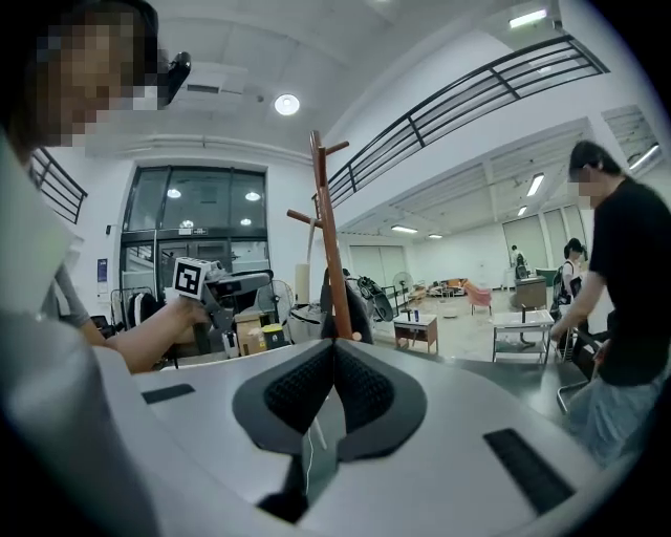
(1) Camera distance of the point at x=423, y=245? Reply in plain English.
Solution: 23 feet from the camera.
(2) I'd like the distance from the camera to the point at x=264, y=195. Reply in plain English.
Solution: I'd say 12 feet.
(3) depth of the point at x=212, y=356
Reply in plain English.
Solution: Looks like 8 feet.
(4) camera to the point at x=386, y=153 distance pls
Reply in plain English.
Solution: Looks like 8 feet.
